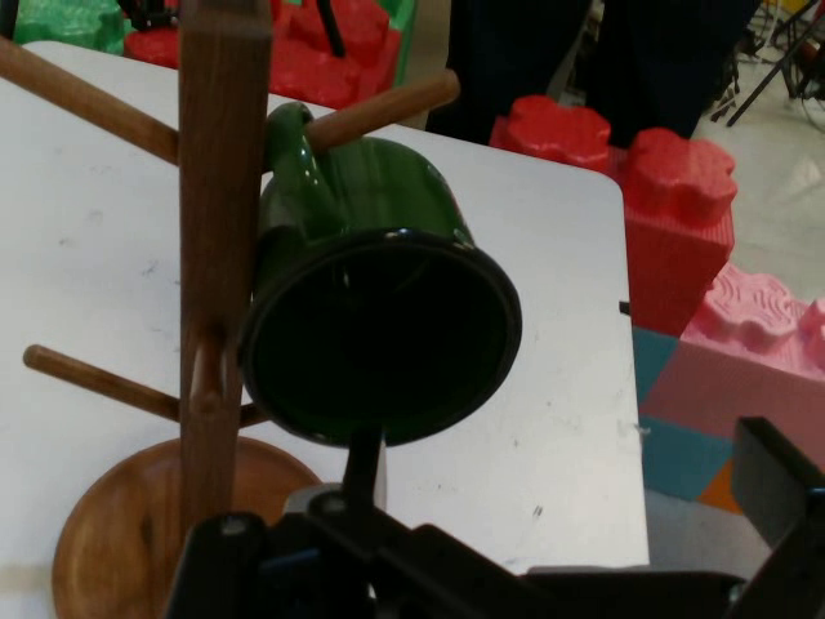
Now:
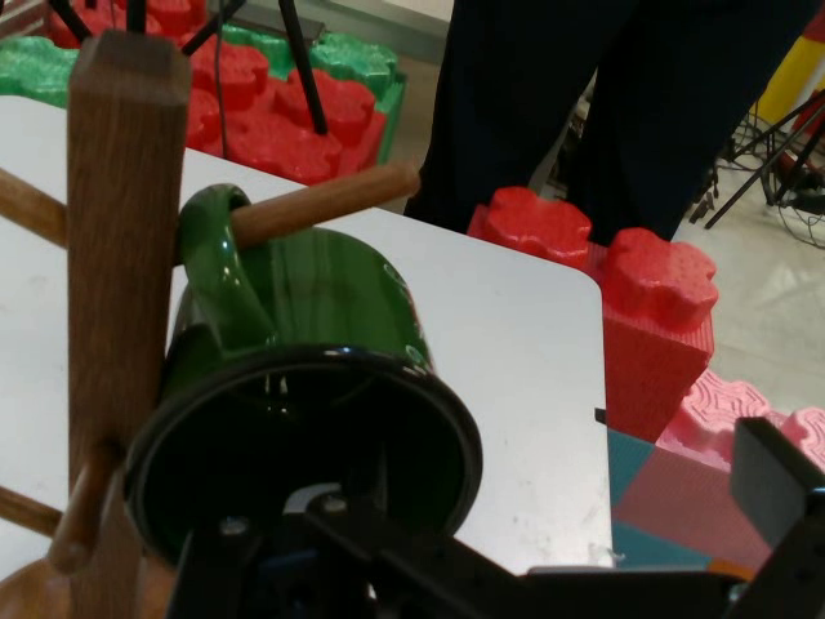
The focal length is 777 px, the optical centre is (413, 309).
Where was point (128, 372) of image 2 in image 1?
[228, 266]
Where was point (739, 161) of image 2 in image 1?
[760, 54]
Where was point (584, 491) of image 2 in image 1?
[612, 376]
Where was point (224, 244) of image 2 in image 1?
[303, 151]
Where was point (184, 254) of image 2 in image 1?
[272, 162]
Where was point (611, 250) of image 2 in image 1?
[631, 152]
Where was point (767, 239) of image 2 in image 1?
[790, 133]
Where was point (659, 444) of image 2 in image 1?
[683, 338]
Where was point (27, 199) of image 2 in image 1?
[145, 125]
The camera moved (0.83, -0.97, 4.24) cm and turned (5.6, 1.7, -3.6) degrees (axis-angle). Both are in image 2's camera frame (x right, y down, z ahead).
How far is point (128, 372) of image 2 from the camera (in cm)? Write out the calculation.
Same point in image 1: (228, 266)
Lens distortion: small
Without the rotation = (228, 266) rotated by (-5.6, -1.7, 3.6) degrees = (204, 330)
Disparity in x = 204 - 128 = 76 px
Pixels from centre = 204 - 413 = -209 px
Depth = (focal length × move right - pixels from centre × move ahead) / disparity = (777 × 0.83 - (-209) × 4.24) / 76 = (644.91 - (-886.16)) / 76 = 1531.07 / 76 = 20.1 cm
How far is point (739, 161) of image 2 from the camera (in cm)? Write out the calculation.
Same point in image 1: (760, 54)
Lens distortion: small
Without the rotation = (760, 54) rotated by (-5.6, -1.7, 3.6) degrees = (737, 159)
Disparity in x = 737 - 739 = -2 px, too small to triangulate
Depth by eye ≈ 251.2 cm
